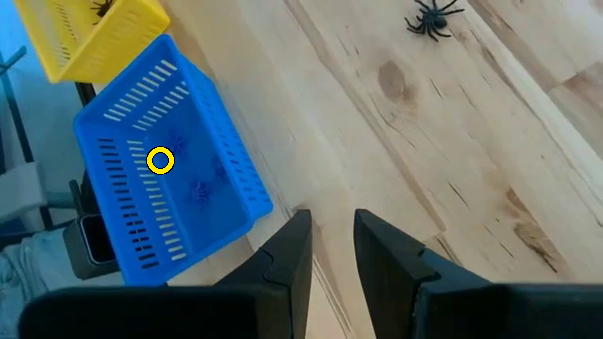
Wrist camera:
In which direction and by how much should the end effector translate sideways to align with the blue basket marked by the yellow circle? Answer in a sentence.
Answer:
The left/right displacement of the blue basket marked by the yellow circle relative to the tool tip is 15 cm to the left.
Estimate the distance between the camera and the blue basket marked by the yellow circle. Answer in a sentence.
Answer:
Seen from the camera, the blue basket marked by the yellow circle lies at a depth of 28 cm.
